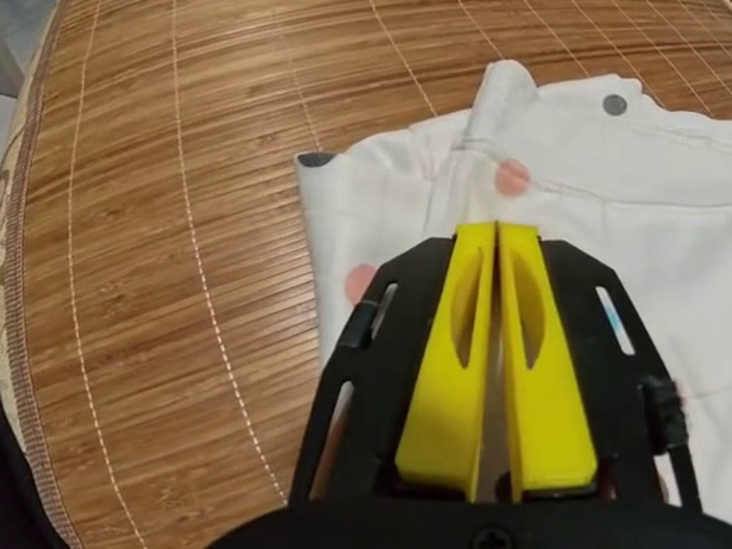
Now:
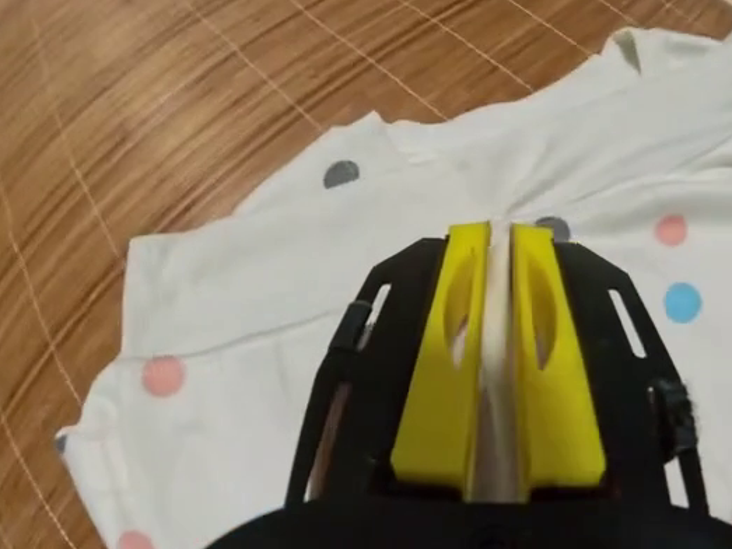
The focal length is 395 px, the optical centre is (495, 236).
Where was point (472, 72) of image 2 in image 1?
[680, 90]
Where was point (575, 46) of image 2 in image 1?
out of view
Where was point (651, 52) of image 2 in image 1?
out of view
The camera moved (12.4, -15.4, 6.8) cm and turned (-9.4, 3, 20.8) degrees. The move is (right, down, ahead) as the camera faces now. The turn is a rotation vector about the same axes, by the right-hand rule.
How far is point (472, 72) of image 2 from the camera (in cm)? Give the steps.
Match in image 1: (680, 90)
Lens distortion: too large to triangulate
Depth ≈ 30.2 cm
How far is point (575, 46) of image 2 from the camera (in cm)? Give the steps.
Match in image 1: out of view, so can't triangulate
Depth ≈ 33.6 cm
